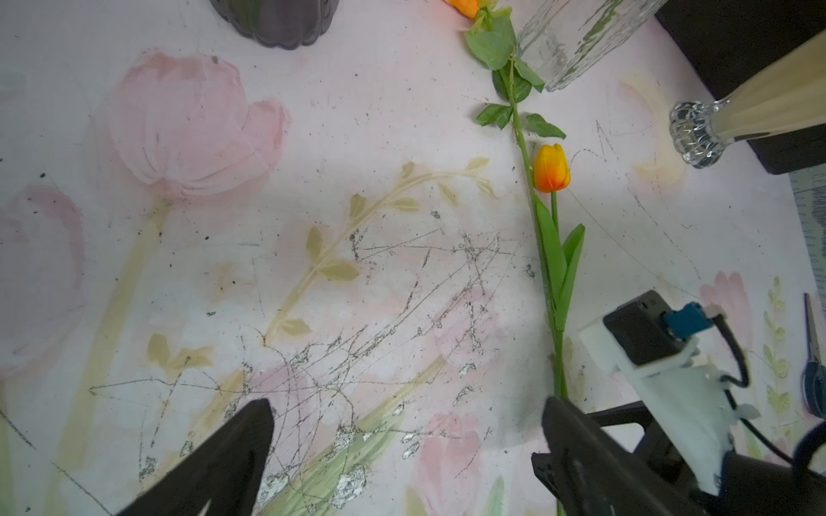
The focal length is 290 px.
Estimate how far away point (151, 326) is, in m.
0.184
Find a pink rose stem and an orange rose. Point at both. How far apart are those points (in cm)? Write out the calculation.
Pink rose stem: at (73, 445), depth: about 16.5 cm
Orange rose: at (552, 174), depth: about 27.7 cm
Gap in the image plane: about 37.1 cm
Depth gap = 27.7 - 16.5 = 11.2 cm
Straight-line distance = sqrt(gap in the image plane^2 + depth gap^2) = sqrt(37.1^2 + 11.2^2) = 38.8 cm
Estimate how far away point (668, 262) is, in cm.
35.8
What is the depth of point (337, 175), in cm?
23.8
